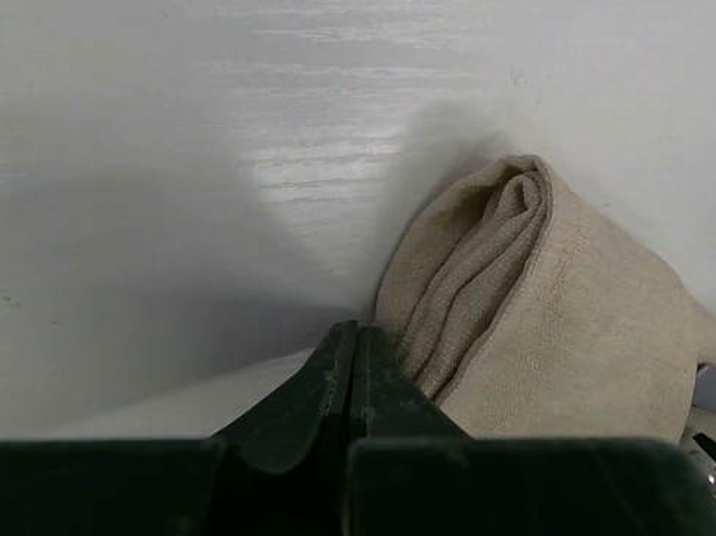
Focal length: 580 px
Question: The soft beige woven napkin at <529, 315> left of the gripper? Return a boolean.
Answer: False

